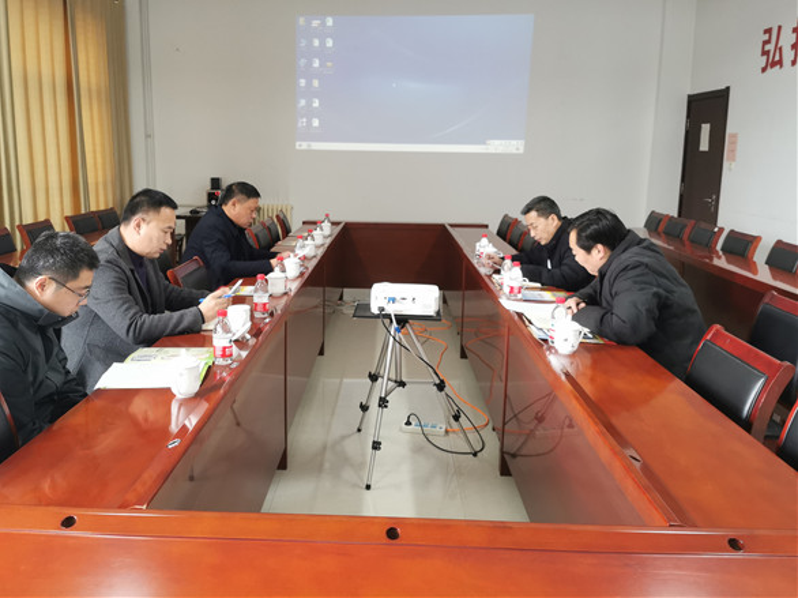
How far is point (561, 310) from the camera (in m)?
2.452
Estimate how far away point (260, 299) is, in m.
2.851
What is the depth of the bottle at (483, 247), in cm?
427.2
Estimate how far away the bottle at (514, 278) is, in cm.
328.1
